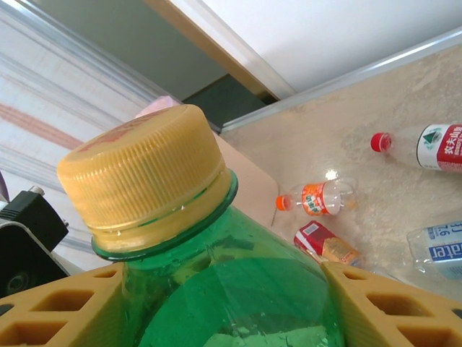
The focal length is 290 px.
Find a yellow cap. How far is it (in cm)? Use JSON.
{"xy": [148, 178], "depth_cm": 5.9}
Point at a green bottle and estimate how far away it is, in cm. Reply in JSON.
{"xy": [212, 281], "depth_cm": 5.9}
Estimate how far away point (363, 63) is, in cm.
66.9
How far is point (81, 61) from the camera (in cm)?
74.4
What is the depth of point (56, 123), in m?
0.693
